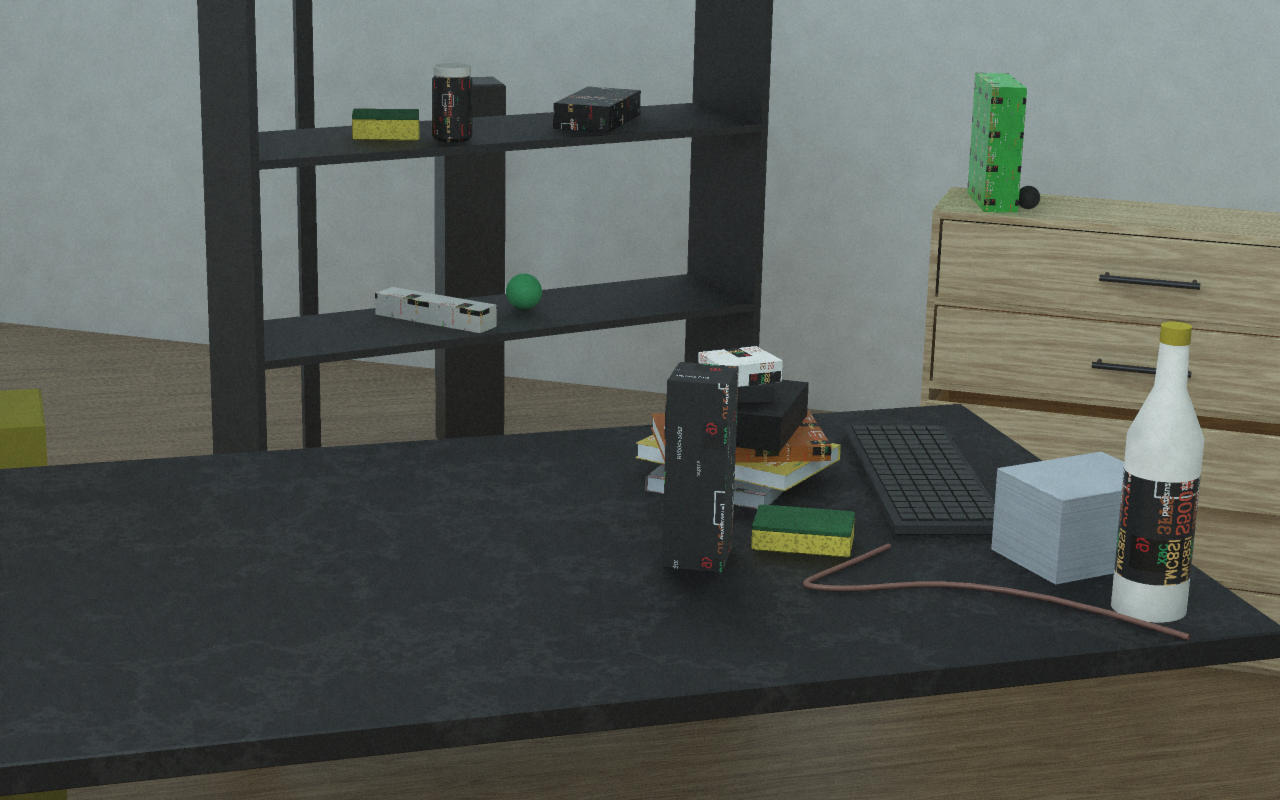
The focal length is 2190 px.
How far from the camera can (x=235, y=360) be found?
3.32m

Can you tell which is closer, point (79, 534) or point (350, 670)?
point (350, 670)

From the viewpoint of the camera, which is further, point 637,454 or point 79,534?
point 637,454

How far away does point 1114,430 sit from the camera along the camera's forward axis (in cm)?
362.9

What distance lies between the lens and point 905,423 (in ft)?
9.30

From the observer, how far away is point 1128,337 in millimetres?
3642

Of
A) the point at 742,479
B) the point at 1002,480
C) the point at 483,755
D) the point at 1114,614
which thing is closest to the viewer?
the point at 1114,614

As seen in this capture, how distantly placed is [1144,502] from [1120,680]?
1603mm

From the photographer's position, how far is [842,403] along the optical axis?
16.841 feet

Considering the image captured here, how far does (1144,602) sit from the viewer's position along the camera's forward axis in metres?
2.21

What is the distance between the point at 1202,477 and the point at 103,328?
3.10 metres

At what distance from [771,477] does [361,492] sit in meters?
0.47

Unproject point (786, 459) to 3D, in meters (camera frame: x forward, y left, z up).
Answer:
(2.554, -0.171, -0.069)

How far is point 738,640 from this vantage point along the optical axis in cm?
214.5

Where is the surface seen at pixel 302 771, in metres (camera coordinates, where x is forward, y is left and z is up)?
(3.319, 0.512, -0.564)

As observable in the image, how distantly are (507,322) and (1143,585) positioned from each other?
1501 millimetres

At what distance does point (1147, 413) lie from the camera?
217.6cm
